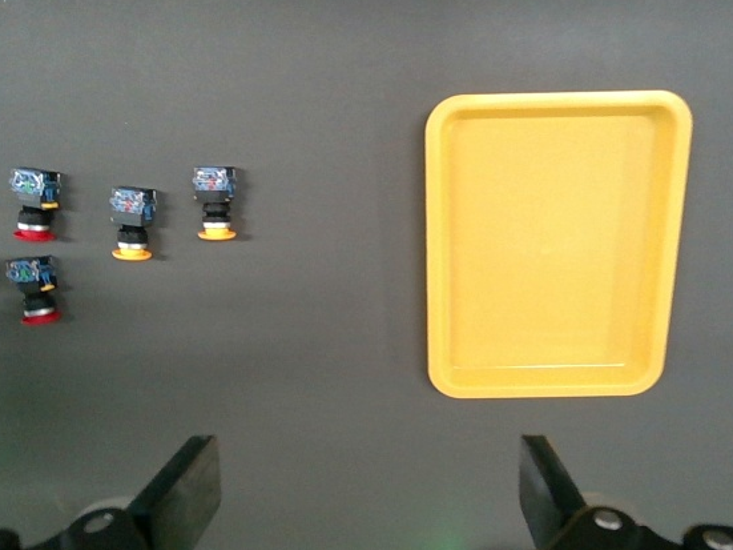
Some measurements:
Query: Does the yellow tray measure less than 20 cm from side to side?
A. No B. Yes
Result: A. No
Query: What's the range from the camera to the yellow tray?
A. 26.1 cm B. 55.5 cm
Result: B. 55.5 cm
